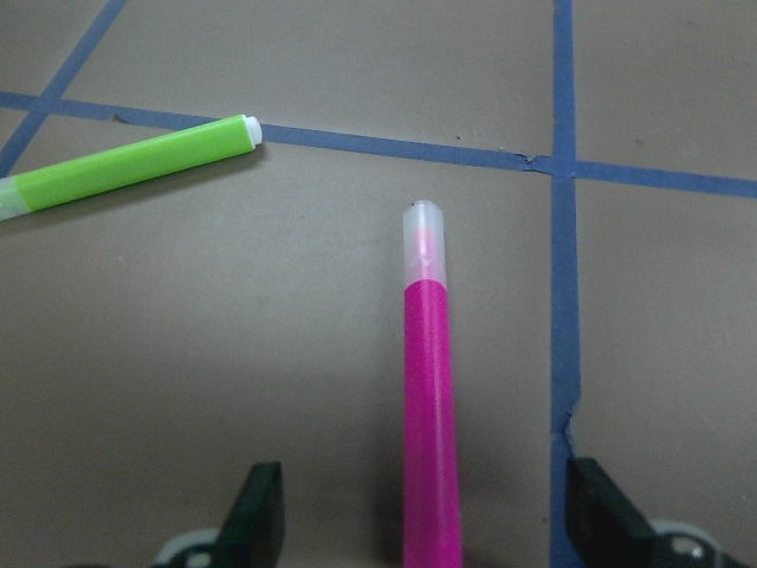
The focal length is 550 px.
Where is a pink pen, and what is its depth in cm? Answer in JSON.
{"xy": [432, 499], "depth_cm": 15.5}
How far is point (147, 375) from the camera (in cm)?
18.8
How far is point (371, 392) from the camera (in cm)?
18.4
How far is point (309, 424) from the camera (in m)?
0.179
